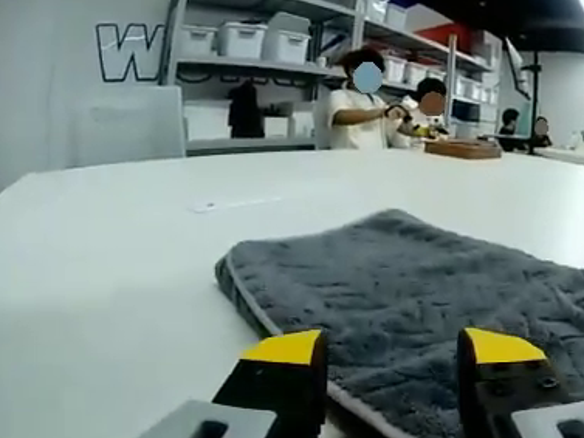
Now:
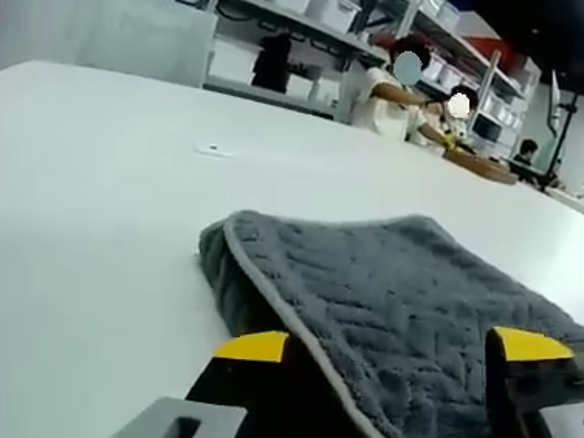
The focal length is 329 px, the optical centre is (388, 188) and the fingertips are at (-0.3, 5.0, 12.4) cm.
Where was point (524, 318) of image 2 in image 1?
[483, 264]
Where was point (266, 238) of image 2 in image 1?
[255, 260]
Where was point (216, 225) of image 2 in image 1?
[223, 257]
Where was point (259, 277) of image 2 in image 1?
[247, 295]
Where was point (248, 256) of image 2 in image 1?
[240, 279]
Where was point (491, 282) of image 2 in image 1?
[452, 245]
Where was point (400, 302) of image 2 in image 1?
[380, 279]
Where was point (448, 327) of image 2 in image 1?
[423, 289]
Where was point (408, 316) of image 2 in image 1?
[387, 288]
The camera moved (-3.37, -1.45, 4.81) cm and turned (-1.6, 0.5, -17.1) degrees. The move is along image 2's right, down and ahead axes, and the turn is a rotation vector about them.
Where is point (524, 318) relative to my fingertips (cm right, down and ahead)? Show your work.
Match in image 1: (483, 264)
Lens distortion: too large to triangulate
Depth by eye ≈ 20.4 cm
Right of the camera ≈ 9.5 cm
Down from the camera ≈ 9.1 cm
Offset = (right, down, depth) - fingertips = (9.5, 9.1, 20.4) - (-0.3, 5.0, 12.4) = (9.8, 4.1, 8.0) cm
Between the fingers? no
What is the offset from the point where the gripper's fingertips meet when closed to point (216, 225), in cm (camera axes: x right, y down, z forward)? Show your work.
Match in image 1: (223, 257)
Lens distortion: significant, but it mostly cancels in the depth
Corrected for the turn = (223, 257) rotated by (1.6, -0.5, 17.1) degrees = (208, 196)
Disparity in y = 196 - 225 = -29 px
Pixels from centre = 196 - 188 = 8 px
Depth = (focal length · move down - pixels from centre · move ahead) / disparity = (329 · (-1.45) - 8 · 4.81) / (-29) = (-477.05 - 38.48) / (-29) = -515.53 / (-29) = 17.8 cm
Right of the camera ≈ -10.4 cm
Down from the camera ≈ 2.2 cm
Offset = (right, down, depth) - fingertips = (-10.4, 2.2, 17.8) - (-0.3, 5.0, 12.4) = (-10.1, -2.8, 5.4) cm
Between the fingers? no
